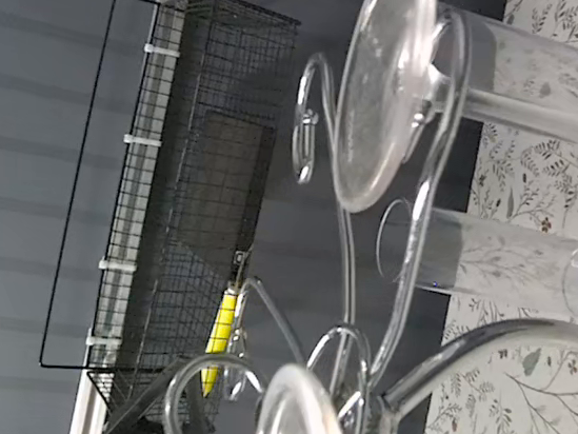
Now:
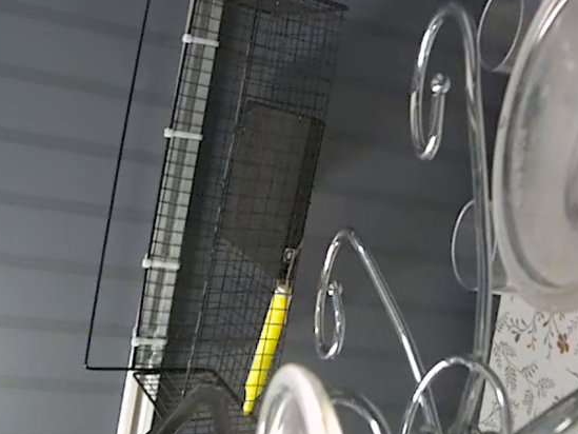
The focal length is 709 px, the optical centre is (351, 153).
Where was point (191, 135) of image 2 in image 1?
[150, 141]
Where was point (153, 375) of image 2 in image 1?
[107, 374]
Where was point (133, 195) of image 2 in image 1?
[91, 198]
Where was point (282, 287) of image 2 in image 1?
[232, 288]
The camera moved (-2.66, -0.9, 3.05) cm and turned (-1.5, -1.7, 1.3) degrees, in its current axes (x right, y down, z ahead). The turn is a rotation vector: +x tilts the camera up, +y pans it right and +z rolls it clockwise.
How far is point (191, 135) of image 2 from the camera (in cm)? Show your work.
Same point in image 1: (150, 141)
Lens distortion: small
Without the rotation = (150, 141) rotated by (1.5, 1.7, -1.3) degrees = (172, 127)
Parallax in x = 172 − 191 = -19 px
Pixels from centre = 172 − 351 = -179 px
Depth = (focal length × move right − pixels from centre × move ahead) / parallax = (709 × (-2.66) − (-179) × 3.05) / (-19) = (-1885.94 − (-545.95)) / (-19) = -1339.99 / (-19) = 70.5 cm
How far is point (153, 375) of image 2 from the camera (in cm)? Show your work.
Same point in image 1: (107, 374)
Lens distortion: small, but non-square pixels can throw off triangulation
Depth ≈ 71.5 cm
